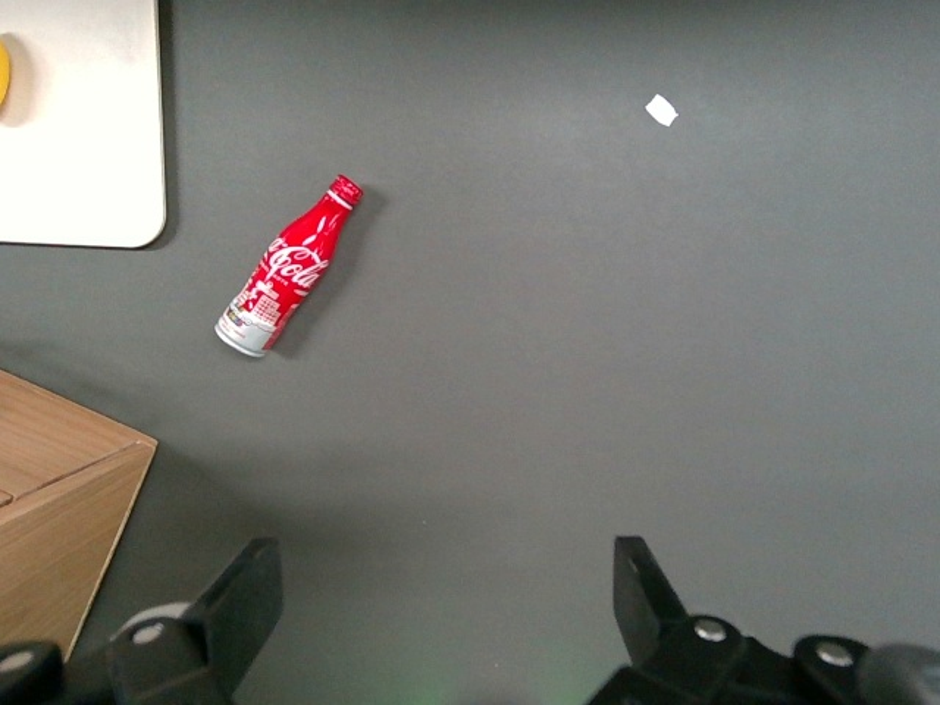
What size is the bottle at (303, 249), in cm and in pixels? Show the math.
True size ≈ 18.9 cm
Opposite edges: (234, 347), (352, 182)
Apparent size = sqrt((352 - 234)^2 + (347 - 182)^2) = 203 px
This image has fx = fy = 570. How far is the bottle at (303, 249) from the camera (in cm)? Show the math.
Distance from the camera = focal length * true size / apparent size = 570 * 18.9 / 203 = 53.1 cm
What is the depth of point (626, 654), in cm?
61.2
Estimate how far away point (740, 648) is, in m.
0.090
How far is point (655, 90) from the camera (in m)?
0.542
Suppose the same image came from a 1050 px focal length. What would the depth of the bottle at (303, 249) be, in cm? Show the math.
Distance from the camera = focal length * true size / apparent size = 1050 * 18.9 / 203 = 97.8 cm
